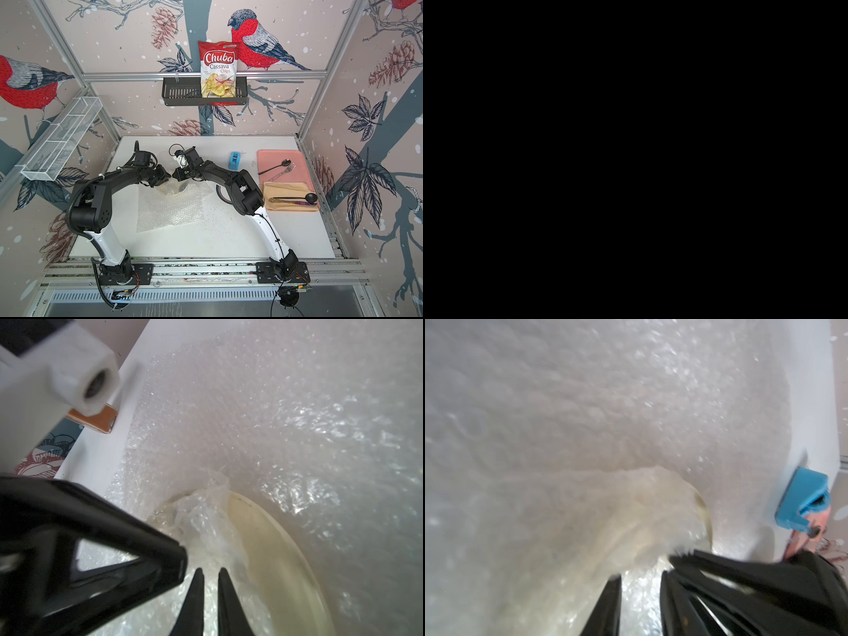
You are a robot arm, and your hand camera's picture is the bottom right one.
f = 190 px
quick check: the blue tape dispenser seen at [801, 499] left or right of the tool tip right
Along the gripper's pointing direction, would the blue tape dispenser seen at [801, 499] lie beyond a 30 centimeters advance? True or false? false
